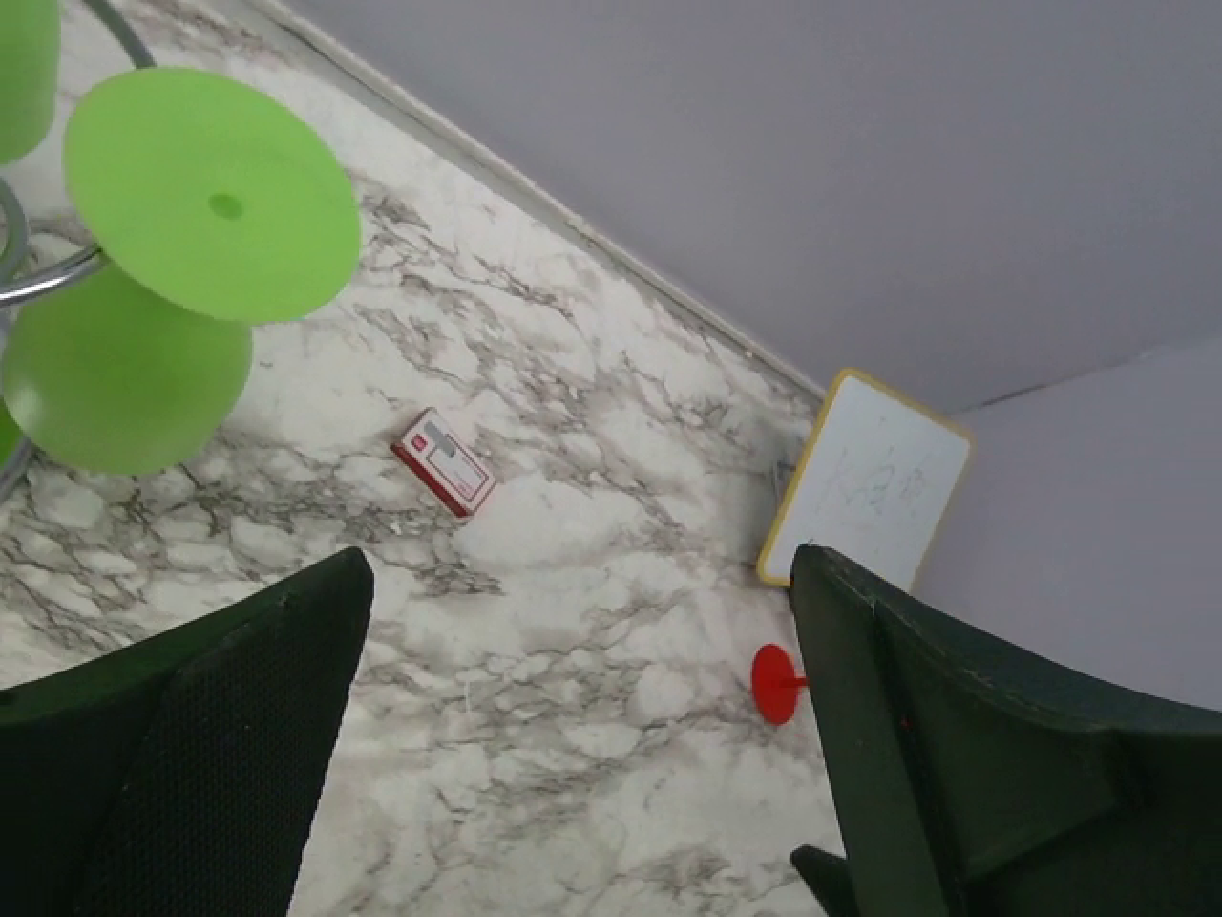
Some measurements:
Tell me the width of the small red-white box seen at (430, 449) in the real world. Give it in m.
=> Best guess: 0.036 m.
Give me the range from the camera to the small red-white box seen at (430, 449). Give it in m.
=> Maybe 0.496 m.
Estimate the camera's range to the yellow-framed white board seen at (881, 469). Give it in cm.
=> About 75.8 cm from the camera.
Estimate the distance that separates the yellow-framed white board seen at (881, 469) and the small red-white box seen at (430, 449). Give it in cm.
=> roughly 47.1 cm
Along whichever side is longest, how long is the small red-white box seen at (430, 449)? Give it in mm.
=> around 71 mm
